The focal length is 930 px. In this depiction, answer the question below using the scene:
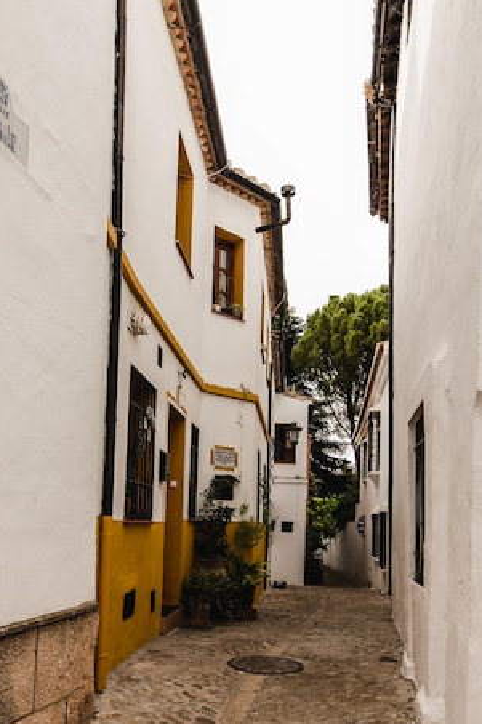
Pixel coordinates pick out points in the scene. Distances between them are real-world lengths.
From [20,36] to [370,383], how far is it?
19.9 m

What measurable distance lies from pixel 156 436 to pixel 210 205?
17.7 ft

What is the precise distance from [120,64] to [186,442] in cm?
571

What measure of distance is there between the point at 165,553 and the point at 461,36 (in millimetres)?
7236

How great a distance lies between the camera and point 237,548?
1245cm

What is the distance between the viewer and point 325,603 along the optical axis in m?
15.8

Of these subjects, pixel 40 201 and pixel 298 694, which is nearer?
pixel 40 201

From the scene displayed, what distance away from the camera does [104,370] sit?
644 centimetres

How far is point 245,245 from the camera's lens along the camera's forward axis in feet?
47.6

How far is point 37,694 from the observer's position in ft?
15.9

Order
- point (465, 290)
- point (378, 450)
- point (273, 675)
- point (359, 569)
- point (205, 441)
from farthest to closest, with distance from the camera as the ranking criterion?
point (359, 569) > point (378, 450) > point (205, 441) > point (273, 675) > point (465, 290)

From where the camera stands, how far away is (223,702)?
6767 mm

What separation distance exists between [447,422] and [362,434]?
22613 mm

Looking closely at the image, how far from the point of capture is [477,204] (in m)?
4.58

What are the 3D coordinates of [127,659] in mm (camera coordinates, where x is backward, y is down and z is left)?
(-7695, 2403, 919)

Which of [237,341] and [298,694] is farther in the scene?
[237,341]

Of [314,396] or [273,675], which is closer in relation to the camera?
[273,675]

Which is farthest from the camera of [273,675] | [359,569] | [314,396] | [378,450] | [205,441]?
[314,396]

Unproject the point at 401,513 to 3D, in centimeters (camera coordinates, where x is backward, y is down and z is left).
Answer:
(-1050, 170, -180)

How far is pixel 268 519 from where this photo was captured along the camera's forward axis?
16.6 m

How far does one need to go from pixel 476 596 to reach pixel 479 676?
13.9 inches

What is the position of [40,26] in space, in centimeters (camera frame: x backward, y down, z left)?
(-493, -179, 107)

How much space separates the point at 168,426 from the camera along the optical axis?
10863 mm
